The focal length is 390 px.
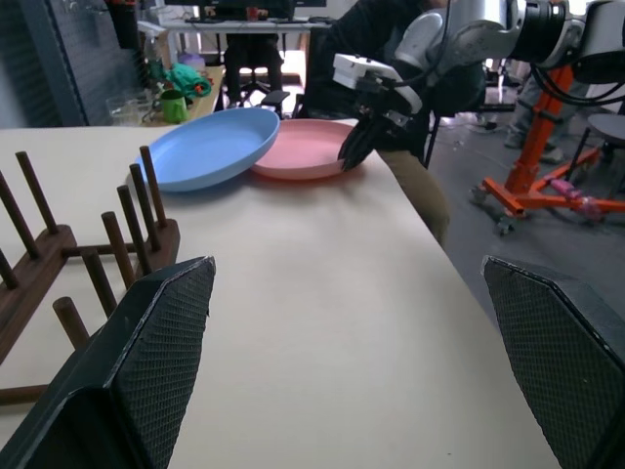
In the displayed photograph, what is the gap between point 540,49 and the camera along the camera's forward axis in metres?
0.389

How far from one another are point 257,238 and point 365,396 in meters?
0.190

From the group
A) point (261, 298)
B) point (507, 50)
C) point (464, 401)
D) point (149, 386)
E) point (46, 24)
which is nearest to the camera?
point (149, 386)

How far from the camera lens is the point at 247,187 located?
0.463 metres

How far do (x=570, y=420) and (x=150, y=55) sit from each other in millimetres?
1456

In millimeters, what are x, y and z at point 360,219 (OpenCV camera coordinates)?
(51, -19, 409)

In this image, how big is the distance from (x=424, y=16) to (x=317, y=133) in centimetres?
23.2

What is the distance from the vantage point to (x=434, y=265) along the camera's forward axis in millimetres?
343

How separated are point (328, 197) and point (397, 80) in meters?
0.148

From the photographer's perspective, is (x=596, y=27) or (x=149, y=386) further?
(x=596, y=27)

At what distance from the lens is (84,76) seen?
3.258ft

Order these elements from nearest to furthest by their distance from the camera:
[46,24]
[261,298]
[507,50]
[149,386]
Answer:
[149,386] → [261,298] → [507,50] → [46,24]

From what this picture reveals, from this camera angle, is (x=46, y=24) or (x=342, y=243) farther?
(x=46, y=24)

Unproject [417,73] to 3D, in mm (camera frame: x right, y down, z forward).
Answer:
(118, -185, 433)

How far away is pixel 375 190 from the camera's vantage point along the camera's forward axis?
0.466m

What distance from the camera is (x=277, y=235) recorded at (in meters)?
0.378

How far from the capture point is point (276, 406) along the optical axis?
223 mm

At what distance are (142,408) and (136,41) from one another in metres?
1.285

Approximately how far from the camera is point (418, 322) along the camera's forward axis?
11.08 inches

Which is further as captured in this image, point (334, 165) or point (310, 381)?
point (334, 165)

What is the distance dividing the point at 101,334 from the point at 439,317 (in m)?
0.261

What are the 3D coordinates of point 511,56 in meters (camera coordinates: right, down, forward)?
(0.210, -0.192, 0.405)

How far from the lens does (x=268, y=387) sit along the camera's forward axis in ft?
0.766
